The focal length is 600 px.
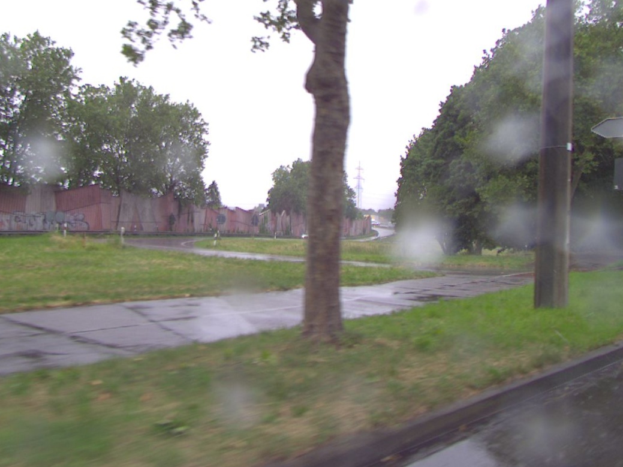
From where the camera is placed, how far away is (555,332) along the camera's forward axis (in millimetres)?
7959

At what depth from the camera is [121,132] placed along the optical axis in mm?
62999

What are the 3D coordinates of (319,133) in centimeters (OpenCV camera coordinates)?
(7, -104, 647)

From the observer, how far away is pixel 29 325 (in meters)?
7.77

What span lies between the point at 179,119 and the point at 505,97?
46633 millimetres

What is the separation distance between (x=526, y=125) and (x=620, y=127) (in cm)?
1685

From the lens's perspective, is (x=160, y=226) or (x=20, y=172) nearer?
(x=20, y=172)

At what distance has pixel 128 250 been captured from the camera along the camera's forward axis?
25286 mm

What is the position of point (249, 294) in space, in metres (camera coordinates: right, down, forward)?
(-1.34, 1.23, 12.48)

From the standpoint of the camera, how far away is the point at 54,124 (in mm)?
52545

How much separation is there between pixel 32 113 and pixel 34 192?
7.77 metres

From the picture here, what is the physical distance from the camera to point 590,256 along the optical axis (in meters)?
36.2

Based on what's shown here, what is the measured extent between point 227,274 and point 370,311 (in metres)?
6.74

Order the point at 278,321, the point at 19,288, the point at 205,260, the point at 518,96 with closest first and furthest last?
the point at 278,321 < the point at 19,288 < the point at 205,260 < the point at 518,96

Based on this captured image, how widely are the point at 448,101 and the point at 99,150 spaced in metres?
33.7

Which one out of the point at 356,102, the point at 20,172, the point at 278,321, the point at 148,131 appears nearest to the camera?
the point at 356,102

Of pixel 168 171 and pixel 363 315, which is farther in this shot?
pixel 168 171

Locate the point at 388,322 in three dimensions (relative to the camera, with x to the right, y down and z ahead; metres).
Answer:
(1.07, 1.23, 8.73)

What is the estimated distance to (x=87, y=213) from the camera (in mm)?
56423

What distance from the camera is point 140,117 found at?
61.7m

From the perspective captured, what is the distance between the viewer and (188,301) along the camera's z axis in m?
11.1

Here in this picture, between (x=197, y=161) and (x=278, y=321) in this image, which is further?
(x=197, y=161)

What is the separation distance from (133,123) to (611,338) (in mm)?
61858
